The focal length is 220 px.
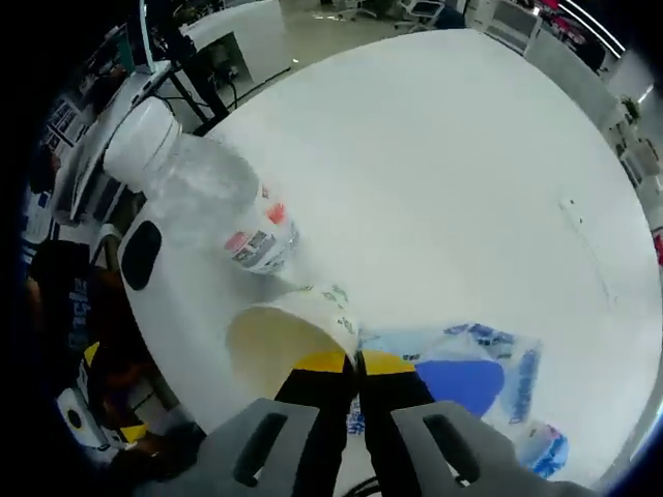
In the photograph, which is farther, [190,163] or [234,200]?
[234,200]

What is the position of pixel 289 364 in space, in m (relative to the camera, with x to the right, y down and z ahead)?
(-0.030, 0.053, 0.091)

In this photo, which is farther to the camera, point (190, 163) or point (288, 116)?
point (288, 116)

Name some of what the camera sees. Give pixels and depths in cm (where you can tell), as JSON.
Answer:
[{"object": "cup", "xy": [280, 343]}, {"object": "bottle", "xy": [201, 198], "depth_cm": 7.3}]

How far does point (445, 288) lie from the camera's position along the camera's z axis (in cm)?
19.3

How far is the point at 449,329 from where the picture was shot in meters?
0.181

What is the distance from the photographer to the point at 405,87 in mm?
254

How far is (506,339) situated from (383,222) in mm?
179

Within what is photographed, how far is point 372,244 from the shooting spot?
20.4cm

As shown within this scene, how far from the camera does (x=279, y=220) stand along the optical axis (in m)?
0.135

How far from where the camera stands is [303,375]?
0.077 metres

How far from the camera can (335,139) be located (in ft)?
0.762

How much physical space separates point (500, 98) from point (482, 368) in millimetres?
430

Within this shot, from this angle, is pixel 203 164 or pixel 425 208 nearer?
pixel 203 164

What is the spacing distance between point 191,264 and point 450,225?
0.290 meters

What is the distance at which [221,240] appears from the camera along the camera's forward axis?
0.308 ft

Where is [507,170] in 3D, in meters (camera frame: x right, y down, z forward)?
(0.202, -0.109, 0.220)

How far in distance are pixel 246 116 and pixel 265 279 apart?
0.246 metres
